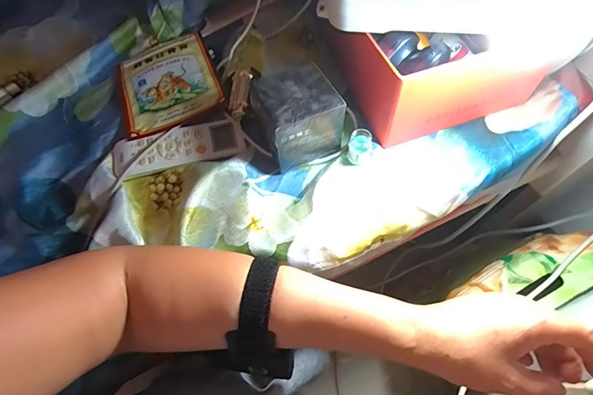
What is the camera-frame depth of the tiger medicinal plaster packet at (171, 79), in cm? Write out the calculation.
Opposite edges: (123, 108), (215, 71)
Real size parallel to the image plane: about 11.4 cm
Apparent size = sqrt((215 - 123)^2 + (108 - 71)^2) = 99 px
Focal length: about 350 px
Distance from the camera = focal length * real size / apparent size = 350 * 11.4 / 99 = 40.3 cm
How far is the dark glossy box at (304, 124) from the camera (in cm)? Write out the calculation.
Opposite edges: (283, 70), (322, 158)
Real size parallel to the image plane: about 9.3 cm
Apparent size = sqrt((322 - 283)^2 + (158 - 70)^2) = 96 px
Distance from the camera = focal length * real size / apparent size = 350 * 9.3 / 96 = 33.9 cm
